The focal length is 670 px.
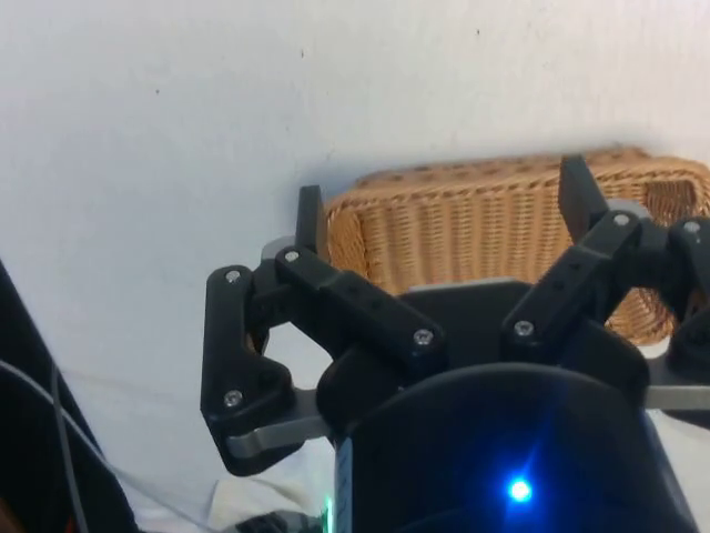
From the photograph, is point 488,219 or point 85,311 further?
point 85,311

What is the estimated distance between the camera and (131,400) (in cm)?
74.9

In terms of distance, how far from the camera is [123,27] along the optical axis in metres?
0.478

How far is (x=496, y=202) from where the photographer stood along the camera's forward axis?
0.558 meters

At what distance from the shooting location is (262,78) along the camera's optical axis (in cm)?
50.2

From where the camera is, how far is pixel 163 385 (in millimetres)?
733

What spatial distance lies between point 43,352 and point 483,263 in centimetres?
45.7

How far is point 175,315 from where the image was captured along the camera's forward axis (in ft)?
2.177

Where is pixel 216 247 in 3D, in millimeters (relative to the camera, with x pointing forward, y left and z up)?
(607, 126, 28)

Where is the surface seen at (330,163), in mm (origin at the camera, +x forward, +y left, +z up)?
(549, 22, 93)

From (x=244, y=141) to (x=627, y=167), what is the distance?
0.288 metres

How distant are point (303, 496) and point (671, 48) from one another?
25.18 inches

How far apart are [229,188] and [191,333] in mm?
184

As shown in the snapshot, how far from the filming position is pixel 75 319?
2.194ft

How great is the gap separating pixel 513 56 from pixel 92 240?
0.386m

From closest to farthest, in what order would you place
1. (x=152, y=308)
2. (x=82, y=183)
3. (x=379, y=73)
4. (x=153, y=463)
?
(x=379, y=73), (x=82, y=183), (x=152, y=308), (x=153, y=463)

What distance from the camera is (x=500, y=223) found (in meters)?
0.572

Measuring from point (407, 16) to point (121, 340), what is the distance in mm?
426

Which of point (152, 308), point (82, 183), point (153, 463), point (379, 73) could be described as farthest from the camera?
point (153, 463)

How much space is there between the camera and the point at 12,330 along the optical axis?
27.38 inches

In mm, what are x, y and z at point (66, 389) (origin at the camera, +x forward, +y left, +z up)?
(740, 316, -120)

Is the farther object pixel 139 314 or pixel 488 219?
pixel 139 314

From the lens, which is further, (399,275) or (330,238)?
(399,275)
